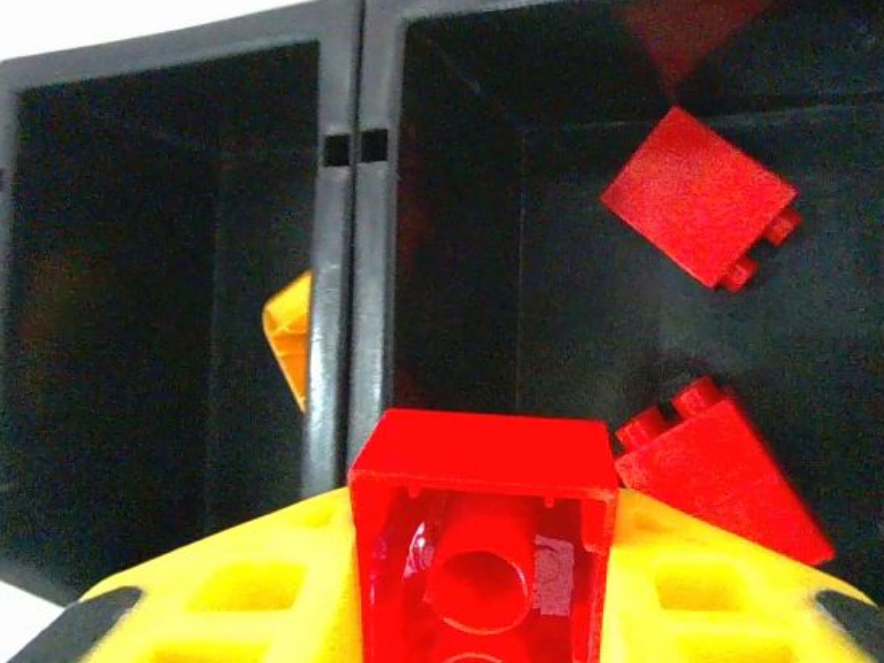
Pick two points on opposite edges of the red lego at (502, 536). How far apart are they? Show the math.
Physical span ≈ 3.0 cm
Edges: (357, 536), (612, 536)
Apparent span = 612 − 357 = 255 px
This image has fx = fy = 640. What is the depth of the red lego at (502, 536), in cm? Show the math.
Depth = focal length × physical span / apparent span = 640 × 3.0 / 255 = 7.5 cm
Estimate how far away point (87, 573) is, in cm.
19.5
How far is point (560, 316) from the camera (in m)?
0.190
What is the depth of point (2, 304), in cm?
17.3
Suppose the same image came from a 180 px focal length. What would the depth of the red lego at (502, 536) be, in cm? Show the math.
Depth = focal length × physical span / apparent span = 180 × 3.0 / 255 = 2.1 cm
